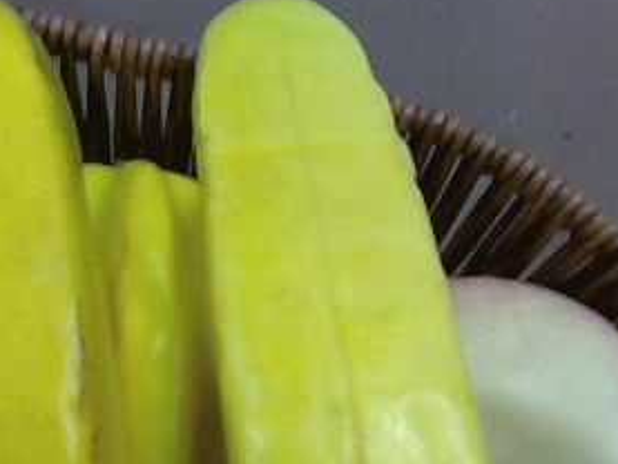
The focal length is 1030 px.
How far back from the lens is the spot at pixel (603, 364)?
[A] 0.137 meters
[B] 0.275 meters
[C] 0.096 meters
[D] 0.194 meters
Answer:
D
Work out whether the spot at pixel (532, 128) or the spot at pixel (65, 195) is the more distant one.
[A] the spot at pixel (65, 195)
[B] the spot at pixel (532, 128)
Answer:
B
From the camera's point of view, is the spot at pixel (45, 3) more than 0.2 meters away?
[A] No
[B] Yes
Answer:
B
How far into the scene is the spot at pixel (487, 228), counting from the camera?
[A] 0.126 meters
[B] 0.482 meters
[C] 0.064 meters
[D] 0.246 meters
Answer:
D
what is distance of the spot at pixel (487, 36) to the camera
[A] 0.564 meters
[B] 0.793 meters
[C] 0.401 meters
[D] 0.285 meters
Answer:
D
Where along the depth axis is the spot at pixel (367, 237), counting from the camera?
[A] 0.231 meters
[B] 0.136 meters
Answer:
B
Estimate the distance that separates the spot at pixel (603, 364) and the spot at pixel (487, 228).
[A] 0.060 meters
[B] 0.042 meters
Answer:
A
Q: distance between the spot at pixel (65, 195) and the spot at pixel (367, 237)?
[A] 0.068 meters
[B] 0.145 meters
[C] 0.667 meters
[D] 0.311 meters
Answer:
A
